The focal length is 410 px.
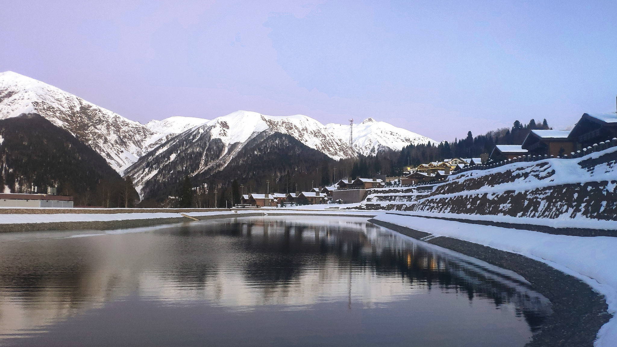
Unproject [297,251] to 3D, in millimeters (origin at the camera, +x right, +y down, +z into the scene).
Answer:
(-736, 5191, 27141)

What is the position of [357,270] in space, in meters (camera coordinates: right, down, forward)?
(2.34, 4.65, 19.42)

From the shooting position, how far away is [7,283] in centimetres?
1501

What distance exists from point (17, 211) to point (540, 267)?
1958 inches

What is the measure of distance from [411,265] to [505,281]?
5184 millimetres

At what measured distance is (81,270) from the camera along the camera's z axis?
1811cm

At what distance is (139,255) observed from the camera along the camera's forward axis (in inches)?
923

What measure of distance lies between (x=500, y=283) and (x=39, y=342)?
15652 mm

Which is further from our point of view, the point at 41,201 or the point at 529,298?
the point at 41,201

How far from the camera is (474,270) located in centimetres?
1948

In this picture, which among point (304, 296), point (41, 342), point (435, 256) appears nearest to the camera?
point (41, 342)

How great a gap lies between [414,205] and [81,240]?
5475 cm

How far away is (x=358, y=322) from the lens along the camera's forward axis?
35.6 ft

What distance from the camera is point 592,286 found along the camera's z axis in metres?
13.3

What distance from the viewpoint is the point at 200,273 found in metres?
18.0

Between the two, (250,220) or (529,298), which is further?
(250,220)

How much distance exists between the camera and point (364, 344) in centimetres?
912

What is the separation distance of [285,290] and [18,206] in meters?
61.8

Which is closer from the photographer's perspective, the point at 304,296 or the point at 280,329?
the point at 280,329

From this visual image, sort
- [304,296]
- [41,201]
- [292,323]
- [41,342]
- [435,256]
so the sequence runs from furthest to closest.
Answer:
[41,201] → [435,256] → [304,296] → [292,323] → [41,342]

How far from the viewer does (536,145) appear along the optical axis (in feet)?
164

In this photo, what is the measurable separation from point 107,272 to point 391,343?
44.6 feet

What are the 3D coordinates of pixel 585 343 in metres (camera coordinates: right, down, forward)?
(5.98, 3.66, 8.75)
